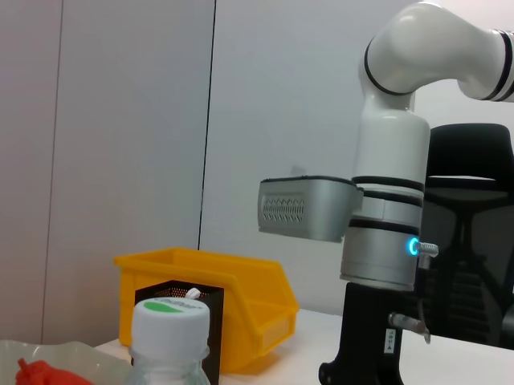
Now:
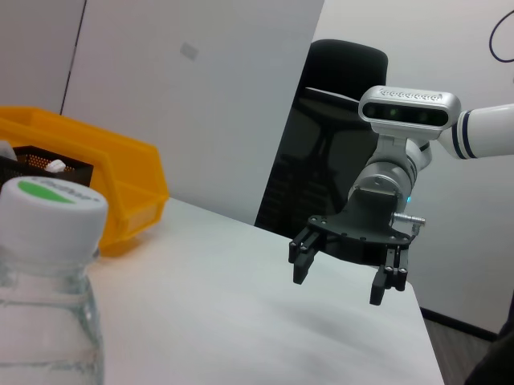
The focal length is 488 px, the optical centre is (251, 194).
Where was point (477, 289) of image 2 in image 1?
out of view
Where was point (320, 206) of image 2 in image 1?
[475, 297]
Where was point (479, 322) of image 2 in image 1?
out of view
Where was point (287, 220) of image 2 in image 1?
[441, 318]
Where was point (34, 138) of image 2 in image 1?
[175, 273]
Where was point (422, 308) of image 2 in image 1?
out of view
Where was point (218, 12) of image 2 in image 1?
[318, 132]
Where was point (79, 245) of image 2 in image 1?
[189, 345]
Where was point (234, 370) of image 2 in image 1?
out of view
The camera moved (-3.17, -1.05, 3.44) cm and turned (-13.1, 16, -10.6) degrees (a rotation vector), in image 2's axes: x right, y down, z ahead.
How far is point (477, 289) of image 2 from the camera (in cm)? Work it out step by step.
In image 1: out of view, so can't triangulate
Depth by eye ~ 270.0 cm
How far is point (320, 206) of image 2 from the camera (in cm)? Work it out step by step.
In image 1: (475, 297)
Lens distortion: small
With the camera's turn undone = (475, 297) rotated by (13.1, -16, 10.6) degrees = (312, 204)
Parallax in x = 312 - 320 = -8 px, too small to triangulate
Depth by eye ~ 171.0 cm
